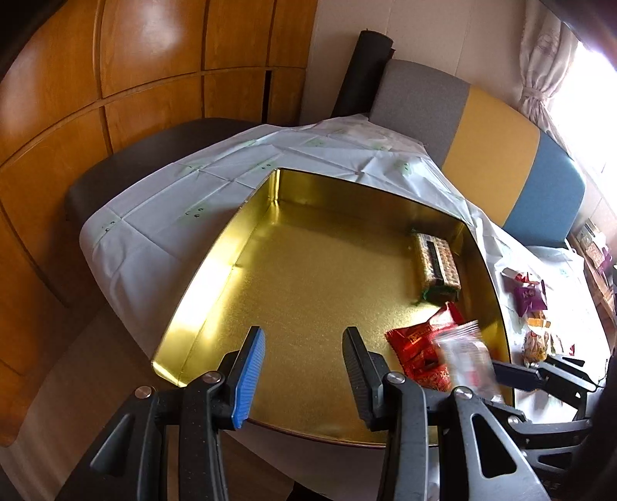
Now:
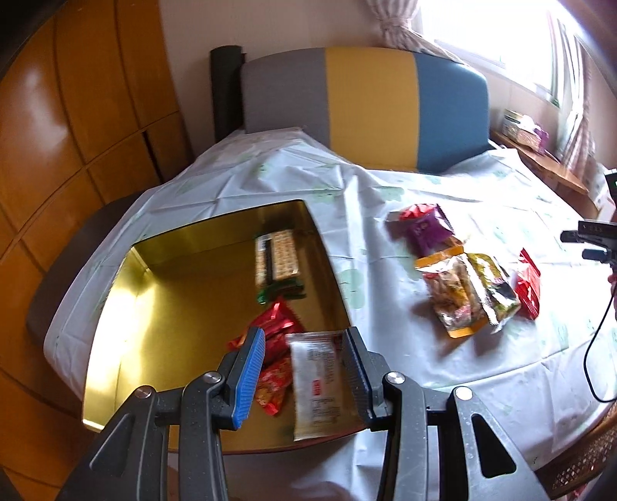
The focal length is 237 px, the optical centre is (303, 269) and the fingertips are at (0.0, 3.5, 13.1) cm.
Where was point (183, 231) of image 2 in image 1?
[343, 184]
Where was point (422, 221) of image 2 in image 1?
[530, 288]
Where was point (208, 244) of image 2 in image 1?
[358, 211]
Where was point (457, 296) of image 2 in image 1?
[541, 358]
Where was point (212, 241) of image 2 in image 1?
[363, 211]
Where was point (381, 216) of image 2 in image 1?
[499, 267]
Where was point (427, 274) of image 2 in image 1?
[531, 332]
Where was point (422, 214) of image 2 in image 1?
[529, 282]
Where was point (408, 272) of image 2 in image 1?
[512, 323]
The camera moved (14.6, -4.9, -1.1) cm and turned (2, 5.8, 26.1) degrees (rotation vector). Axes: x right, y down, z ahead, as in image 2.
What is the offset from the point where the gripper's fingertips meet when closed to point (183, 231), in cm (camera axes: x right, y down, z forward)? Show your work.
In image 1: (343, 184)
Lens distortion: too large to triangulate
Depth by eye: about 30.0 cm
Right of the camera: about -16.8 cm
Down from the camera: about -5.4 cm
Offset = (right, down, depth) - fingertips = (-16.8, -5.4, 30.0) - (0.0, 3.5, 13.1) = (-16.8, -8.9, 16.9) cm
If I closed now, would that point be between the fingertips? no
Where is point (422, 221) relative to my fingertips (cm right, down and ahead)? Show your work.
In image 1: (530, 288)
Lens distortion: too large to triangulate
Depth by eye: about 28.1 cm
Right of the camera: about 15.7 cm
Down from the camera: about -6.3 cm
Offset = (right, down, depth) - fingertips = (15.7, -6.3, 28.1) - (0.0, 3.5, 13.1) = (15.7, -9.8, 15.0) cm
If I closed now, would that point be between the fingertips? no
